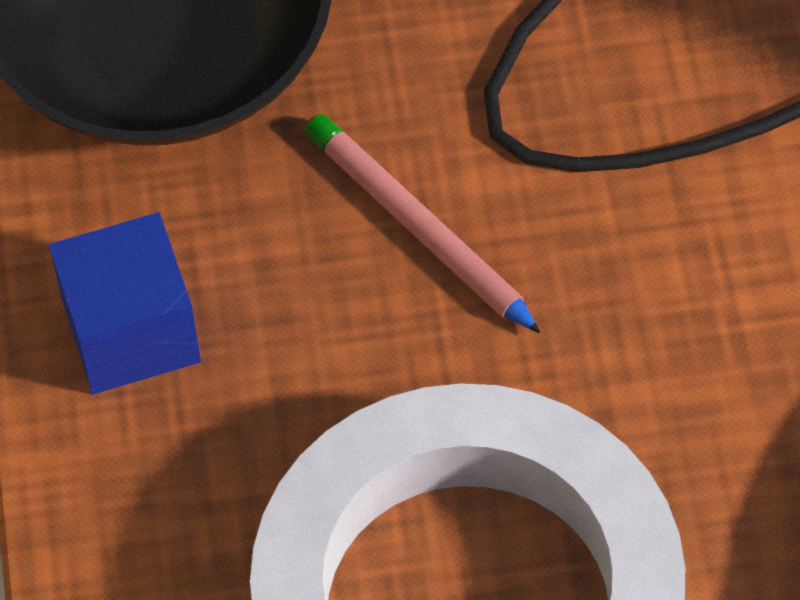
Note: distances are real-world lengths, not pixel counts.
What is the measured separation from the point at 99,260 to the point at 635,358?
15.2cm

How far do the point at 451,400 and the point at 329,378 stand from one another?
4.7 centimetres

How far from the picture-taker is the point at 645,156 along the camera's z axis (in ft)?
2.966

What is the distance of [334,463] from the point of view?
0.834 meters

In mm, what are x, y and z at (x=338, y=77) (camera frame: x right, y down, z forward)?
(-18, -66, 926)

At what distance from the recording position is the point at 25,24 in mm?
923

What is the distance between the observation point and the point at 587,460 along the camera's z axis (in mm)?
833

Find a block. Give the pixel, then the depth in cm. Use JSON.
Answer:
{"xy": [126, 302], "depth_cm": 85.2}

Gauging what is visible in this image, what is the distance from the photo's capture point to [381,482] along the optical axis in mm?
837

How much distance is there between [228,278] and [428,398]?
81mm

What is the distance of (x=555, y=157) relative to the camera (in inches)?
35.61

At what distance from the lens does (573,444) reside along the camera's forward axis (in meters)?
0.835

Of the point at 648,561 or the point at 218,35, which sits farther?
the point at 218,35

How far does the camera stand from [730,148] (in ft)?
2.985

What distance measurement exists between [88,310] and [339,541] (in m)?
0.094

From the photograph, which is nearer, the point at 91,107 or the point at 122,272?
the point at 122,272

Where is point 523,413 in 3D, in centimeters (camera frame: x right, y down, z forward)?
(3.3, 3.1, 84.0)
